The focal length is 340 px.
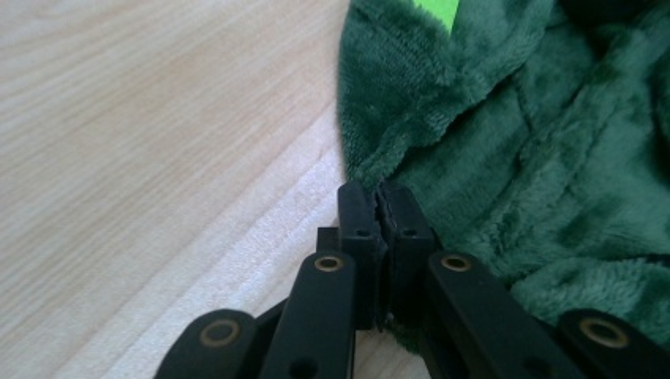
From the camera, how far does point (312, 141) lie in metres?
0.123

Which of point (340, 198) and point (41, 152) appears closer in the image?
point (340, 198)

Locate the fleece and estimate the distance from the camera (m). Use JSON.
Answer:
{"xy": [538, 158], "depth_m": 0.100}

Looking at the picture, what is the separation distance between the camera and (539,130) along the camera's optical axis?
0.106m

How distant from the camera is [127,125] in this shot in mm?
118

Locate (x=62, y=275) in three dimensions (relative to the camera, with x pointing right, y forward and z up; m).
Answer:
(-0.083, 0.104, -0.026)

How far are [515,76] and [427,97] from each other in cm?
3.6

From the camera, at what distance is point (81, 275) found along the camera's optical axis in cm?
10.4

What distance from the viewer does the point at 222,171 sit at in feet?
0.384

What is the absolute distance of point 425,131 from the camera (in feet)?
0.322

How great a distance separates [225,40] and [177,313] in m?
0.099

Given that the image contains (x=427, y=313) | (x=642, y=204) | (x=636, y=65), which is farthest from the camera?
(x=636, y=65)

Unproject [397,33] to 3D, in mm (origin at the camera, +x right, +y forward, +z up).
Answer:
(18, 102, 46)

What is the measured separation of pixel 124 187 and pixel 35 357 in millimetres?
53

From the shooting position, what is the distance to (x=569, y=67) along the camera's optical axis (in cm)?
11.8

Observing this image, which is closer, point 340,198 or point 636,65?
point 340,198

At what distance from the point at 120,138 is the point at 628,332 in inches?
5.57

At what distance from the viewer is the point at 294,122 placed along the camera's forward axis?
0.409 feet
